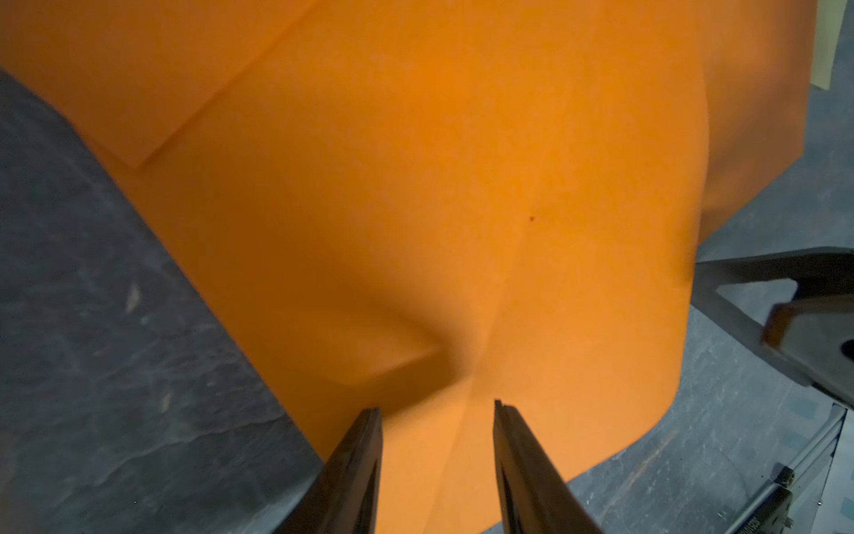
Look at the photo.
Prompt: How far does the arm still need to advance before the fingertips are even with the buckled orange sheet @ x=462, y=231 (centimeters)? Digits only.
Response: 2.5

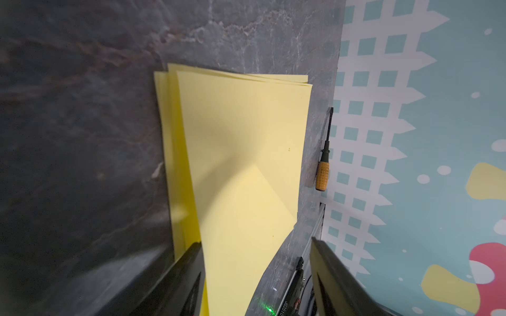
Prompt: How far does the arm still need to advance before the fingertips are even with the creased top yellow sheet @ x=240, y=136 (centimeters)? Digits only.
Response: 5.1

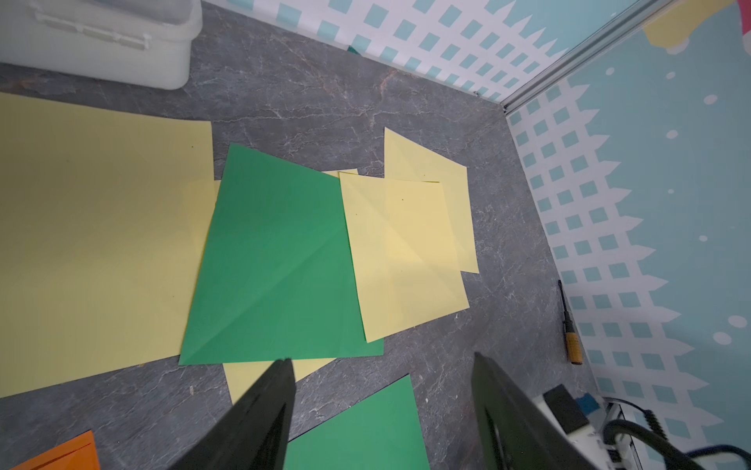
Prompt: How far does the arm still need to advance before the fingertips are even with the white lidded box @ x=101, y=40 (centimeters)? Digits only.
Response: 14.9

